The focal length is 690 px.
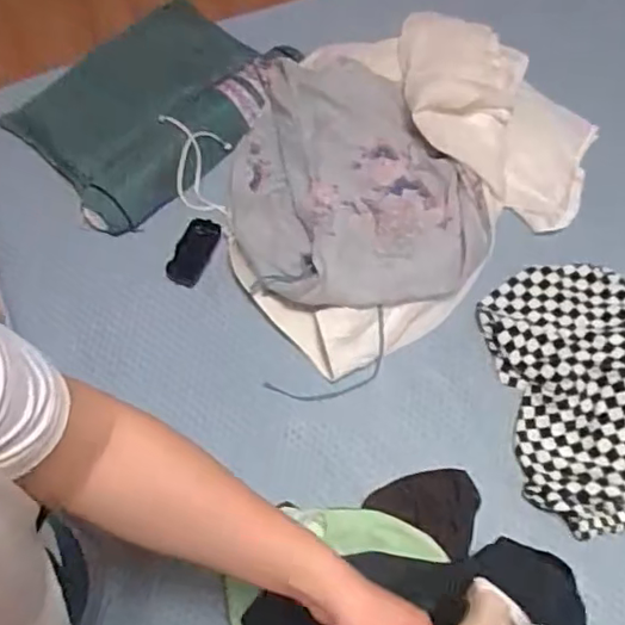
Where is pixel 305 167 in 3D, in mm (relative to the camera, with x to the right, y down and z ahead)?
(-10, -213, 1020)

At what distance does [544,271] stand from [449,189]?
19.4cm

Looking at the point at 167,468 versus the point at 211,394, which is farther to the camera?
the point at 211,394

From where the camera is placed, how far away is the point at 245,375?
99.6cm

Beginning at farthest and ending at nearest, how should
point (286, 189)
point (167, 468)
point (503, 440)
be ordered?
point (286, 189), point (503, 440), point (167, 468)

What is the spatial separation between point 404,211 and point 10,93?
0.69 metres

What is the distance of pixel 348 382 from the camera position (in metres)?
0.97

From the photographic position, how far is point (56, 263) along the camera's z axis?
3.487ft

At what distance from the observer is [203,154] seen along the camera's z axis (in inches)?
43.95

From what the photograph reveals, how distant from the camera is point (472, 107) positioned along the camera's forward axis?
1.05 meters

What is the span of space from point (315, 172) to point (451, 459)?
45.4cm

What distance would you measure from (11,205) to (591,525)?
0.97 m

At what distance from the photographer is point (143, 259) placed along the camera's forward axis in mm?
1072

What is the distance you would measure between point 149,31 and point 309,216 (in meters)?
0.47

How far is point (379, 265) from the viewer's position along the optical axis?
980mm

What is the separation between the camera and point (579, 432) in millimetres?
920

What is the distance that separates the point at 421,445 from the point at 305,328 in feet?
0.76

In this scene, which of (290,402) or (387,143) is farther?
(387,143)

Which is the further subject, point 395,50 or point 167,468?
point 395,50

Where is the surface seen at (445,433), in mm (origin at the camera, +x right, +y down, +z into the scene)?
(184, 168, 943)

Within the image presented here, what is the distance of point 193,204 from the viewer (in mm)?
1100

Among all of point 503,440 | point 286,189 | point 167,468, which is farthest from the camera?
point 286,189

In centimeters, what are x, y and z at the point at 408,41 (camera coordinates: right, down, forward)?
(15.1, -42.6, 109.7)
